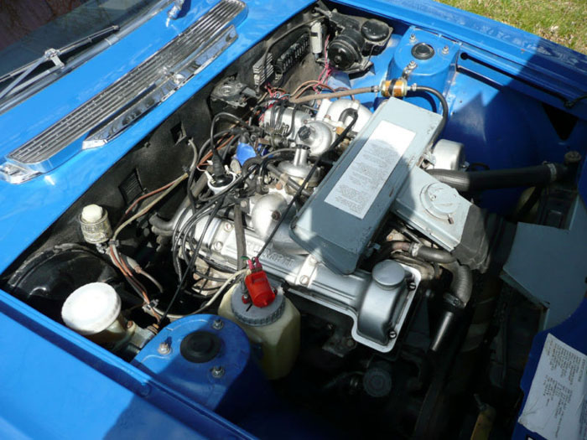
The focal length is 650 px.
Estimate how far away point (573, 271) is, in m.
1.08
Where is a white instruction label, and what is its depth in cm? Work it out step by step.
Position in the image: (370, 169)
Opposite edges: (341, 209), (401, 126)
Span in pixels = sqrt((401 - 341)^2 + (209 - 126)^2) = 102 px
Physical span ≈ 17.8 cm
Depth = focal length * physical span / span in pixels = 650 * 17.8 / 102 = 113.4 cm
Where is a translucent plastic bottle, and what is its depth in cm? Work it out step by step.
Position in the image: (268, 331)
Opposite edges: (231, 289), (294, 362)
Span in pixels = sqrt((294 - 231)^2 + (362 - 289)^2) = 96 px
Physical span ≈ 16.4 cm
Depth = focal length * physical span / span in pixels = 650 * 16.4 / 96 = 111.0 cm
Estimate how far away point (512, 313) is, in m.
1.16
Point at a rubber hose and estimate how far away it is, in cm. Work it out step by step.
Position in the image: (500, 177)
Opposite edges: (431, 175), (565, 172)
Span in pixels = sqrt((565 - 431)^2 + (175 - 172)^2) = 134 px
Physical span ≈ 24.9 cm
Depth = focal length * physical span / span in pixels = 650 * 24.9 / 134 = 120.8 cm
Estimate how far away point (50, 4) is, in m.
1.28
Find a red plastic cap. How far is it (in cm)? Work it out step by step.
Position in the image: (258, 285)
Opposite edges: (251, 260), (265, 306)
Span in pixels = sqrt((265 - 251)^2 + (306 - 260)^2) = 48 px
Physical span ≈ 7.9 cm
Depth = focal length * physical span / span in pixels = 650 * 7.9 / 48 = 107.0 cm
